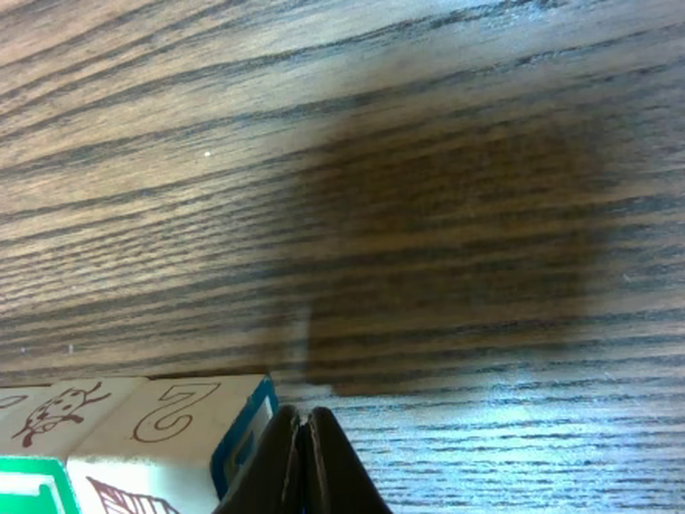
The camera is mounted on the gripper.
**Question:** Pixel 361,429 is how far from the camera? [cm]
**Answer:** 10.8cm

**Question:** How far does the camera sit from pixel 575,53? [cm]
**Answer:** 8.0cm

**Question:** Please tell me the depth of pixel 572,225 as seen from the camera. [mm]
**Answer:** 88mm

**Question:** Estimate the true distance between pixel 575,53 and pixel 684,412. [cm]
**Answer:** 6.5cm

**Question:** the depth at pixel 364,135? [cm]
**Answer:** 9.0cm

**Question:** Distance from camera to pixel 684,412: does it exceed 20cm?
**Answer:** No

